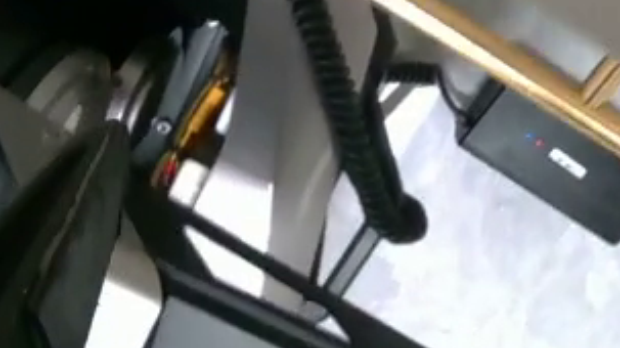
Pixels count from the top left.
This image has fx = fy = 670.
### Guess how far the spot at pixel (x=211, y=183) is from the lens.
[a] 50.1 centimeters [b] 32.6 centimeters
a

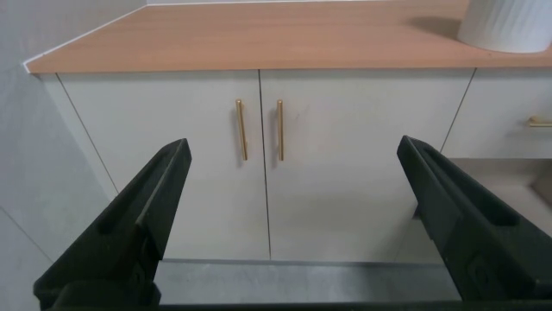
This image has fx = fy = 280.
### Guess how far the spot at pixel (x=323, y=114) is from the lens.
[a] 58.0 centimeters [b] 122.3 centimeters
a

